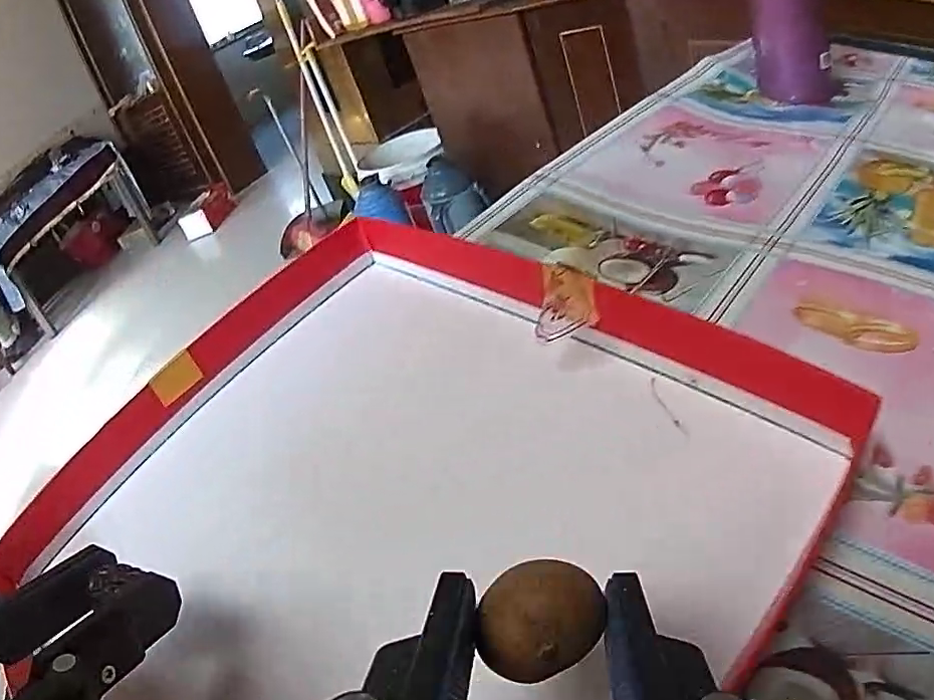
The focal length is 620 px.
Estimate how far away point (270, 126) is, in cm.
349.7
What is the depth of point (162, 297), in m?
2.382
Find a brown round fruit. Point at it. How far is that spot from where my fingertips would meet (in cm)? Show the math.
Where the fingertips would meet: at (543, 600), depth ≈ 12.9 cm
Brown round fruit: at (542, 614), depth ≈ 10.9 cm
Ahead = object depth − fingertip depth = 10.9 − 12.9 = -2.0 cm
Right of the fingertips ≈ 0.0 cm
Down from the fingertips ≈ -0.3 cm
Total distance = √(ahead² + right² + down²) = √((-2.0)² + 0.0² + (-0.3)²) = 2.0 cm
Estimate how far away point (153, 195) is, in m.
3.352
